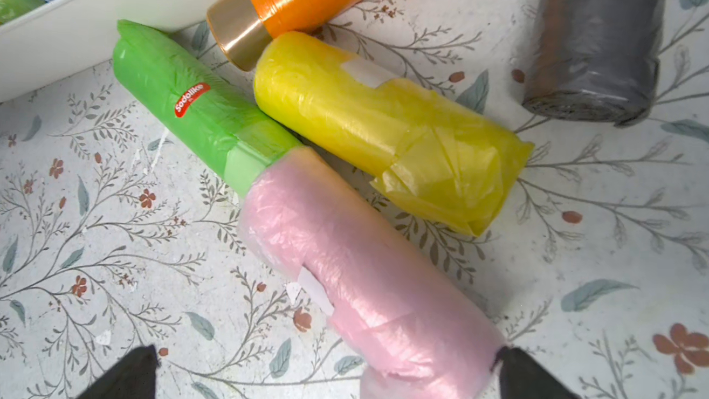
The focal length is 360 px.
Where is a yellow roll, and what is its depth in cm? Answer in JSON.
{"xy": [441, 158], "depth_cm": 15.4}
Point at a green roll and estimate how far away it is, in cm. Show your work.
Position in the image: (204, 111)
Endpoints: (168, 128), (216, 76)
Span in pixels = sqrt((216 - 168)^2 + (128 - 76)^2) = 71 px
Real span ≈ 4.2 cm
Depth = focal length * real span / span in pixels = 360 * 4.2 / 71 = 21.3 cm
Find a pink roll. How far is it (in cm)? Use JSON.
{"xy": [427, 342], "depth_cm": 14.8}
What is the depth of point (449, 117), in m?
0.159
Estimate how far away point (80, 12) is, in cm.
22.2
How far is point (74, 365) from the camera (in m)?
0.274
